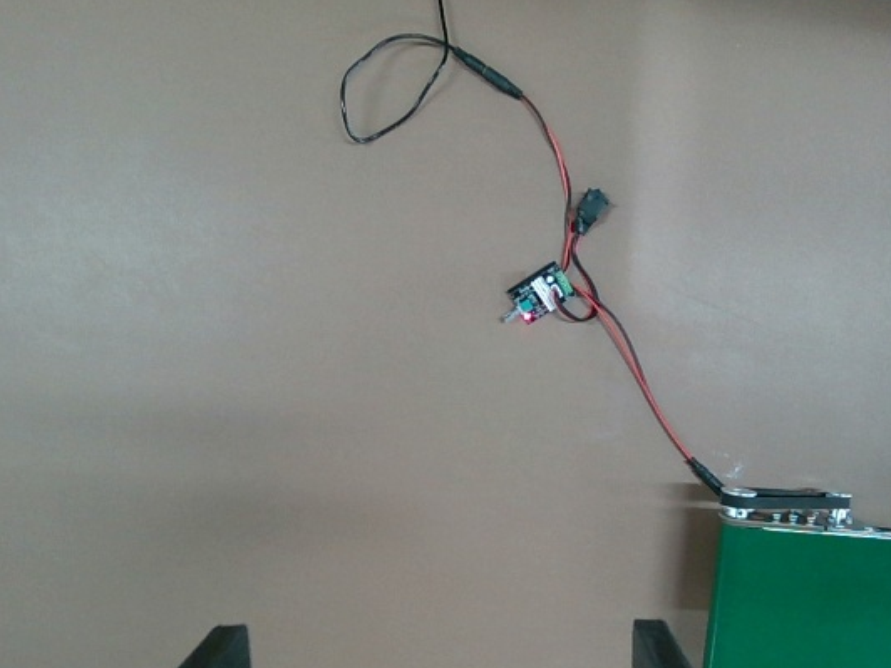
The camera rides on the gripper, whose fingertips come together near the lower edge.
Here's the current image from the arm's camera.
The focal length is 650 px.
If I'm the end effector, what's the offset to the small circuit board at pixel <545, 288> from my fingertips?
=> Right 60mm, up 116mm, forward 408mm
